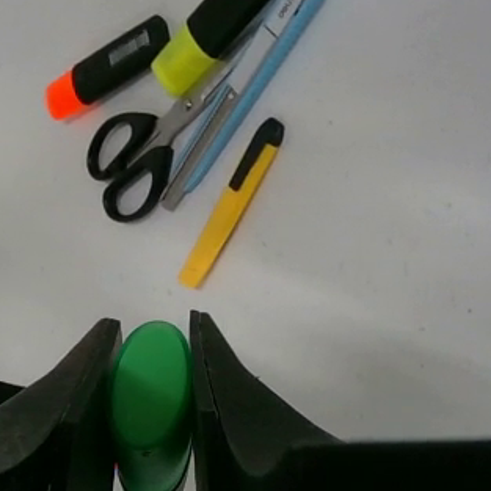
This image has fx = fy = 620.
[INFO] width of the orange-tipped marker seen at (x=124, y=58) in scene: 2.6 cm
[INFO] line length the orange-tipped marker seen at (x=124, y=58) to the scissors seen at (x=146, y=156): 5.6 cm
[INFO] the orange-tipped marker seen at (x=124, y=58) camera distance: 35.1 cm
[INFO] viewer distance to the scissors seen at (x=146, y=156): 35.4 cm
